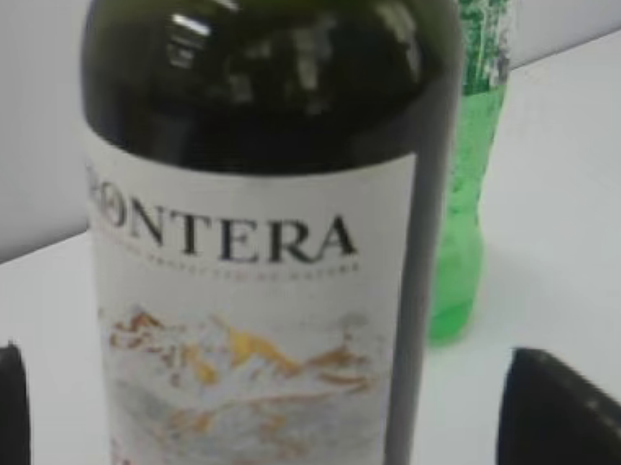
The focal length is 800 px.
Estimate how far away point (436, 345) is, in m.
0.274
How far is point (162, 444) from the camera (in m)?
0.129
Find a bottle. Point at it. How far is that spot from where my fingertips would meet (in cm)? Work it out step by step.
Where the fingertips would meet: pixel (261, 412), depth: about 12.0 cm
Bottle: pixel (273, 35), depth: about 10.0 cm
Ahead = object depth - fingertip depth = 10.0 - 12.0 = -2.0 cm
Right of the fingertips: about 0.1 cm
Down from the fingertips: about -5.2 cm
Total distance = sqrt(ahead^2 + right^2 + down^2) = sqrt((-2.0)^2 + 0.1^2 + (-5.2)^2) = 5.6 cm
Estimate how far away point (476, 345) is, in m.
0.273
